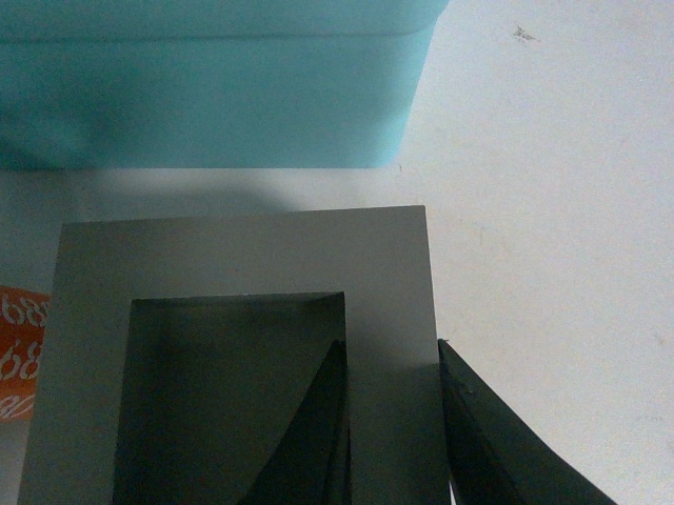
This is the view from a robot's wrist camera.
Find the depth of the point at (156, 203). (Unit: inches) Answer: 7.5
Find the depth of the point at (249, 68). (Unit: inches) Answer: 4.7
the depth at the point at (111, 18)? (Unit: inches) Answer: 4.0
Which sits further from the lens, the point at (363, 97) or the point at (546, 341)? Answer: point at (546, 341)
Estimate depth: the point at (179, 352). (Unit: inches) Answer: 4.2
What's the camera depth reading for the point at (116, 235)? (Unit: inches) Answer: 3.9
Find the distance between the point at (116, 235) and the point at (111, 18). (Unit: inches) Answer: 2.1
